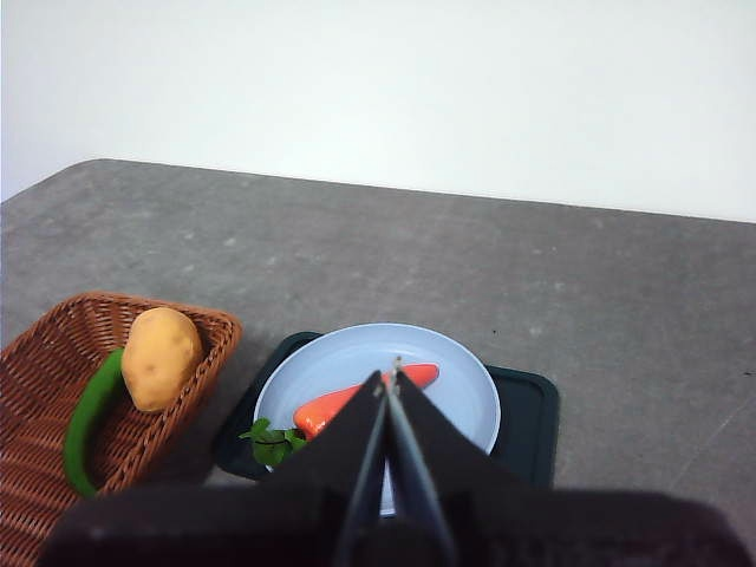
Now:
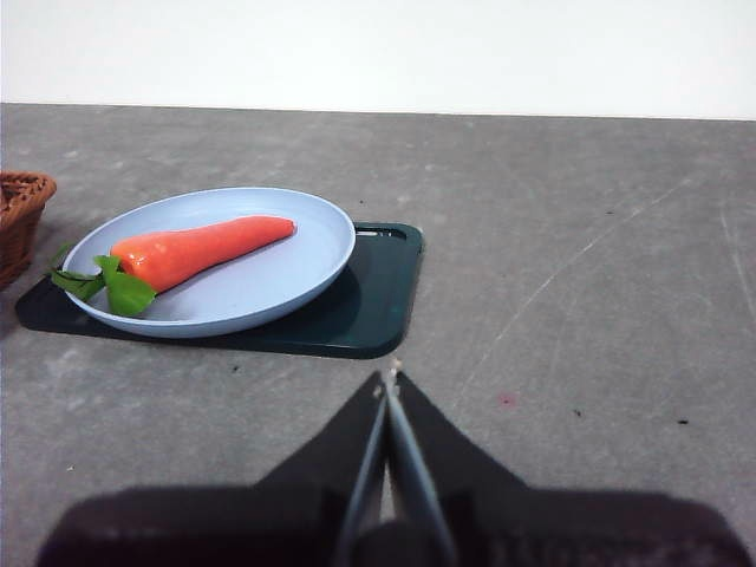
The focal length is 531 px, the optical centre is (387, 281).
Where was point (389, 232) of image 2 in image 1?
[526, 384]
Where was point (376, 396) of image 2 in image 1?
on the gripper
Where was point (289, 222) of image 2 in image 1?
[434, 367]
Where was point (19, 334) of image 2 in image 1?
[216, 476]
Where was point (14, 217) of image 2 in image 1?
[214, 372]
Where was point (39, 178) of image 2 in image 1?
[228, 323]
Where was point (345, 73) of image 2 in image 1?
[474, 162]
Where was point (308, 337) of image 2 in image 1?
hidden
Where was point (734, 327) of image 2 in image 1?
out of view
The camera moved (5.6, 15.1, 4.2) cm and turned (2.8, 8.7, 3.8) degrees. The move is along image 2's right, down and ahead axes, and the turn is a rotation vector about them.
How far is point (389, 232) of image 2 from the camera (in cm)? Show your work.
Match in image 1: (526, 384)
Lens distortion: small
Without the rotation = (526, 384) rotated by (-2.8, -8.7, -3.8) degrees = (451, 401)
Disparity in y = 401 - 232 = 169 px
Pixels from centre = 401 - 281 = 120 px
Depth = (focal length × move down - pixels from centre × move ahead) / disparity = (531 × 15.1 - 120 × 4.2) / 169 = (8018.1 - 504) / 169 = 7514.1 / 169 = 44.5 cm
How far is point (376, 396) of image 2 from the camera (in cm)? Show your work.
Match in image 1: it moves with the camera, so can't triangulate
Depth ≈ 11.1 cm
